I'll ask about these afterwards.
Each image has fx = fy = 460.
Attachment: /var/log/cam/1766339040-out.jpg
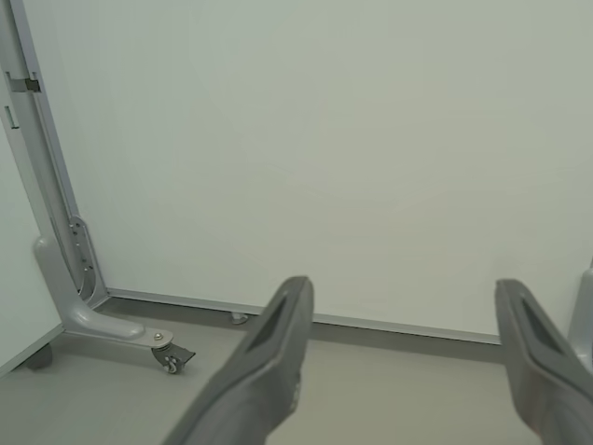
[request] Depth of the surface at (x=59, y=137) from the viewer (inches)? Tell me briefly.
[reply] Close to 36.6 inches.
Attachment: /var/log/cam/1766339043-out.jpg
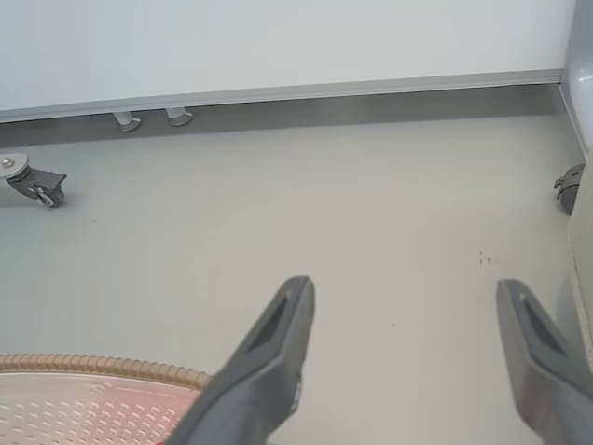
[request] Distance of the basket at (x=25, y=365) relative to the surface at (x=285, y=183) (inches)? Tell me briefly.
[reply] Best guess: 14.7 inches.
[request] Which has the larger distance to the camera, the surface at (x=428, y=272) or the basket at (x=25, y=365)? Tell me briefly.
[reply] The surface at (x=428, y=272) lies farther out.
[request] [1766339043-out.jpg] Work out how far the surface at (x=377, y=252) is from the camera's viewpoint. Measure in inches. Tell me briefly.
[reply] Approximately 20.2 inches.
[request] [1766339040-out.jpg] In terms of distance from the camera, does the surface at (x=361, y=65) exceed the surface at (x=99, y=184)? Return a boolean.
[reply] false
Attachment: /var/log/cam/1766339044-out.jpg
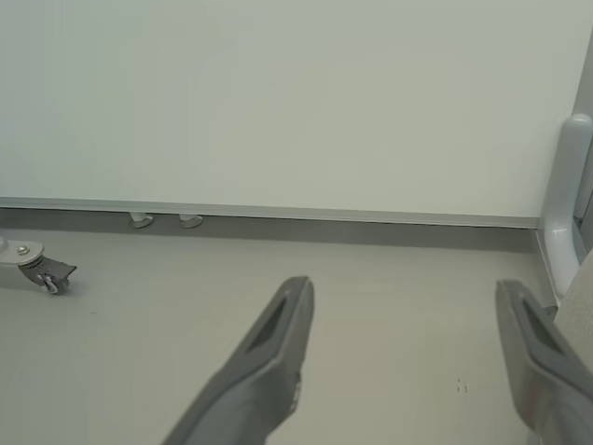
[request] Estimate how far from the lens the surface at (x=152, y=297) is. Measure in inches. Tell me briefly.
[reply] It's about 28.0 inches away.
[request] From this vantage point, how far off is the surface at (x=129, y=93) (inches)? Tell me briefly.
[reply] Looks like 26.3 inches.
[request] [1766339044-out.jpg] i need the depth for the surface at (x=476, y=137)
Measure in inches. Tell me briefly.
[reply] I'd say 22.5 inches.
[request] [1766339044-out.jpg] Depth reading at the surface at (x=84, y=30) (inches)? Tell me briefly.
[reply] Approximately 24.9 inches.
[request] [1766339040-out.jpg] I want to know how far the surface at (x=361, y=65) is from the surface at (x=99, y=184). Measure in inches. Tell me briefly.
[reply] I get 21.6 inches.
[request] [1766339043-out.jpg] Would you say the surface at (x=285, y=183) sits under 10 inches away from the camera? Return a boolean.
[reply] false
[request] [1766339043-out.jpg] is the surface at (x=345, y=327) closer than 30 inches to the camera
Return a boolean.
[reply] true
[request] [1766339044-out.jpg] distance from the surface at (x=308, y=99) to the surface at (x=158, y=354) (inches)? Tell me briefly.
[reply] approx 14.9 inches
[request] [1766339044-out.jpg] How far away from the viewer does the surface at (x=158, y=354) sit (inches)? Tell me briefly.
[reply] 24.4 inches.
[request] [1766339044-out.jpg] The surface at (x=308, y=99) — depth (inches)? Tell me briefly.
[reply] It's 23.8 inches away.
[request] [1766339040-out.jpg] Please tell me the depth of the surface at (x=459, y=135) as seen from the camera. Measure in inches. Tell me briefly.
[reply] It's about 26.4 inches away.
